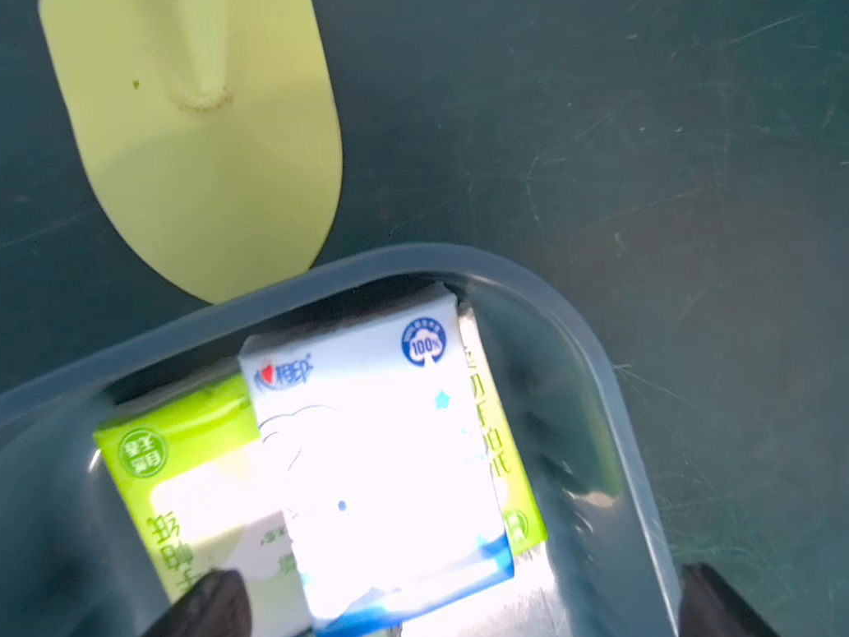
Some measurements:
1. Along its longest axis, how long is the blue cartoon packet near <372, 449> in meters?
0.071 meters.
2. For my lab report, what is the width of the blue cartoon packet near <372, 449> in meters?
0.050 meters.
3. I'm wondering how far the blue cartoon packet near <372, 449> is from the yellow-green toy trowel near <181, 34>. [meters]
0.116 meters.
